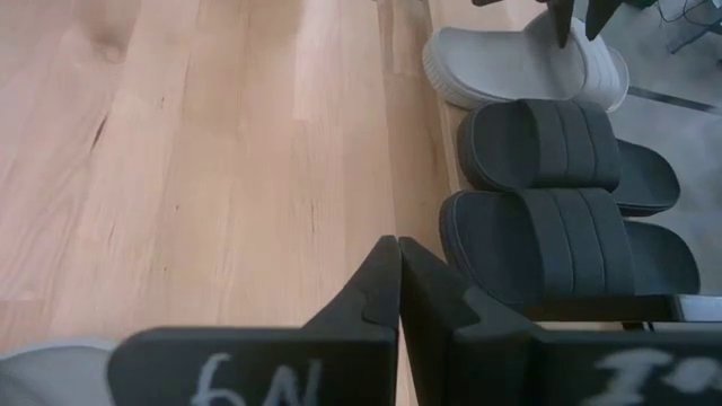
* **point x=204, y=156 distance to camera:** 29cm.
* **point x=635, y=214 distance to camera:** 34cm.
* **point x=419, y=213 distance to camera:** 34cm.
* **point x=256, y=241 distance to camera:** 28cm.
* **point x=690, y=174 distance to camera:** 207cm.
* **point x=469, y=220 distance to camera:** 27cm.
